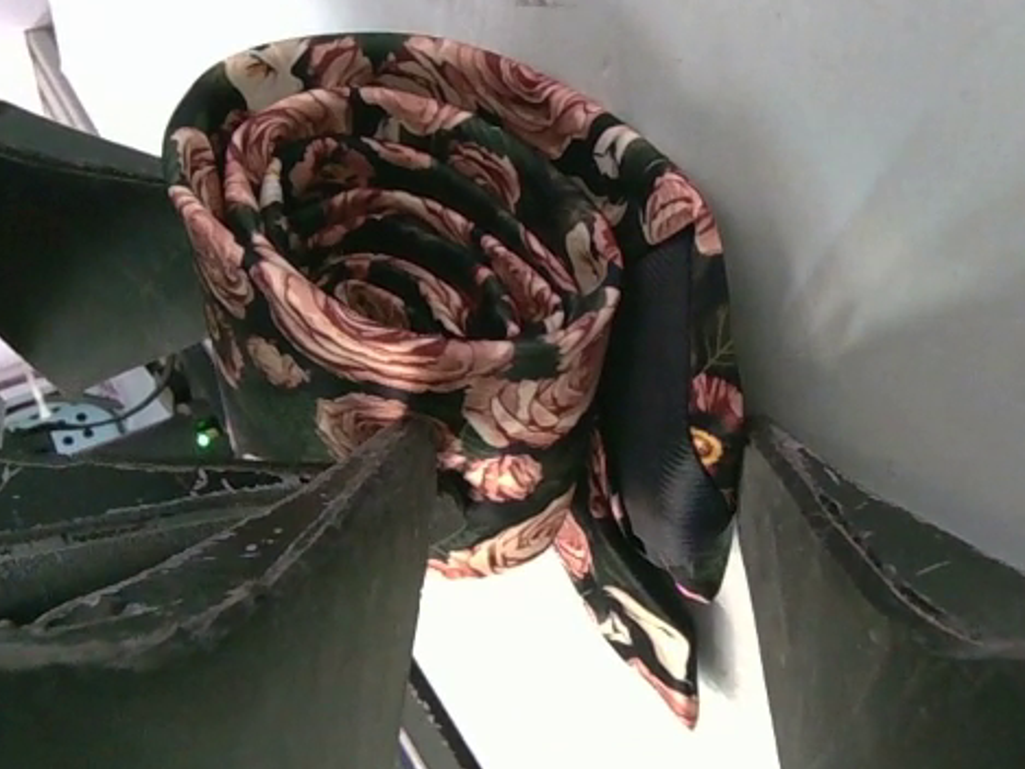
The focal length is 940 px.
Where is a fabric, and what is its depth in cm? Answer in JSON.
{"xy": [438, 219], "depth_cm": 16.9}
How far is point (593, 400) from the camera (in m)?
0.154
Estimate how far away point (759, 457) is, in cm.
12.6
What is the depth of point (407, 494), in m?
0.128
